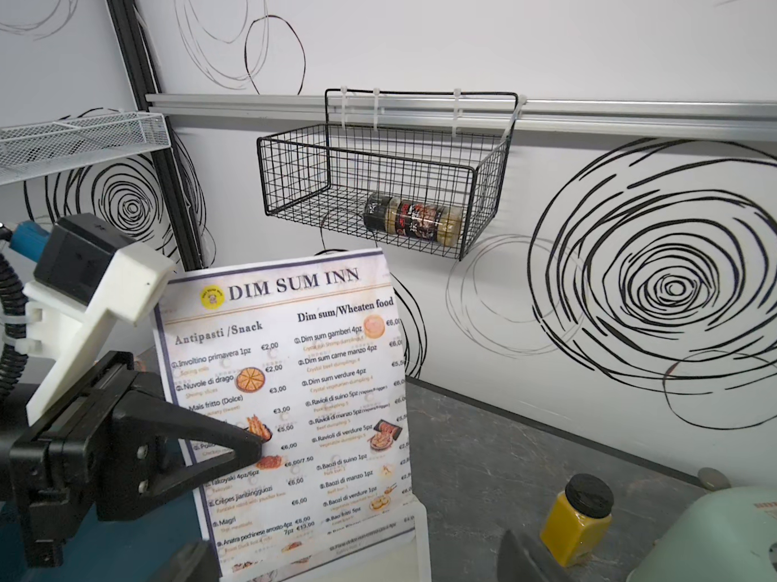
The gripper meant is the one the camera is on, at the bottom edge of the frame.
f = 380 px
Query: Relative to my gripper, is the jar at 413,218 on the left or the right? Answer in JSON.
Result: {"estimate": "right"}
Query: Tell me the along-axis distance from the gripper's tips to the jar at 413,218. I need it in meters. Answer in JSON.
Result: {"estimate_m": 0.356}
